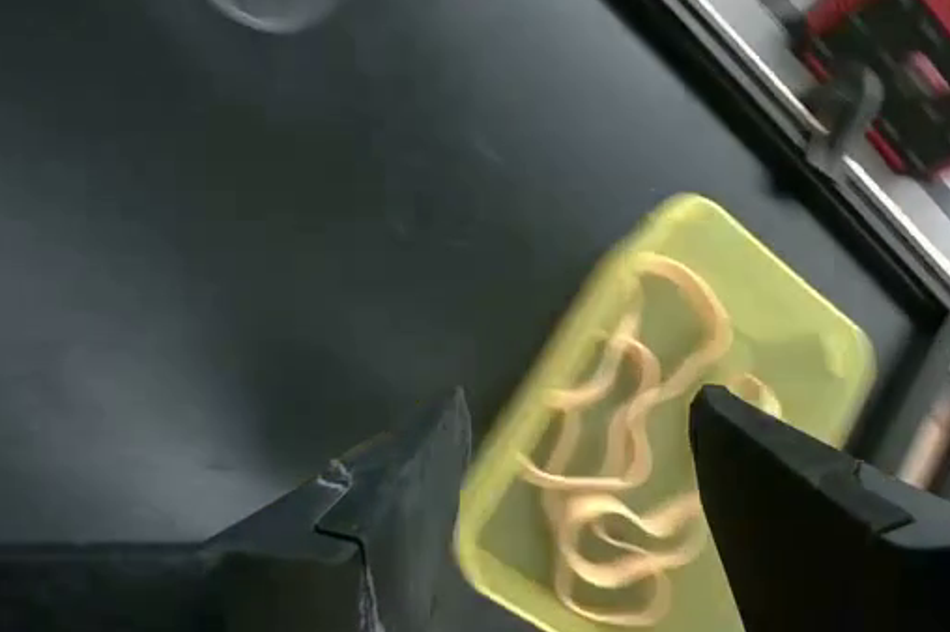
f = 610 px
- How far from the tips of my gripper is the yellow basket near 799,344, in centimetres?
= 24
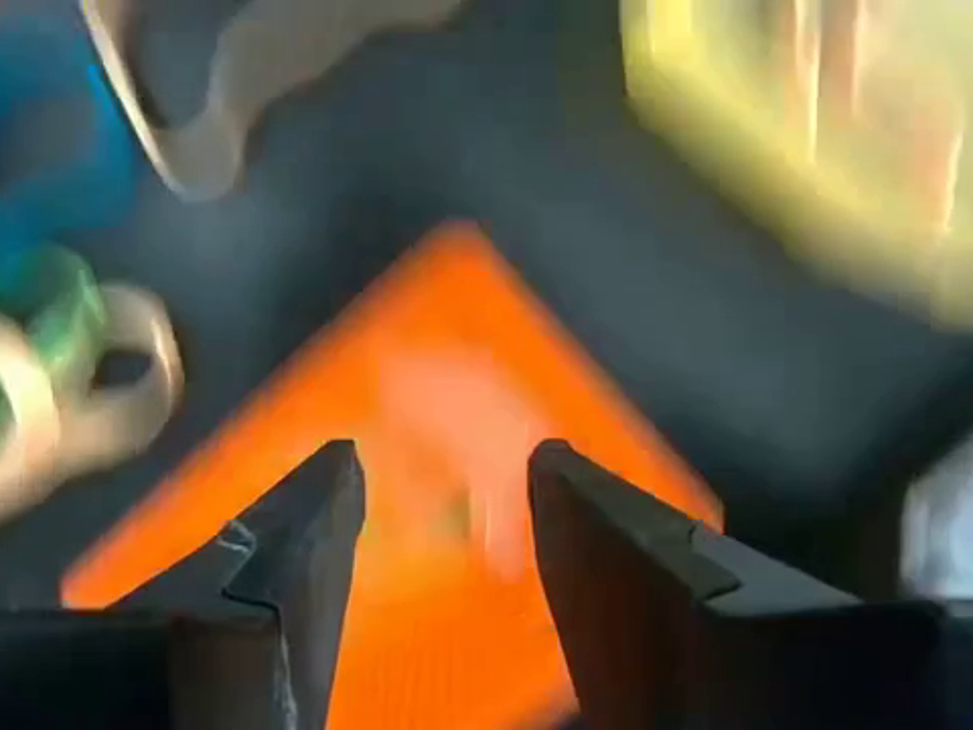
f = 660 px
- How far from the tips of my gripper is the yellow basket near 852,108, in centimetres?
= 18
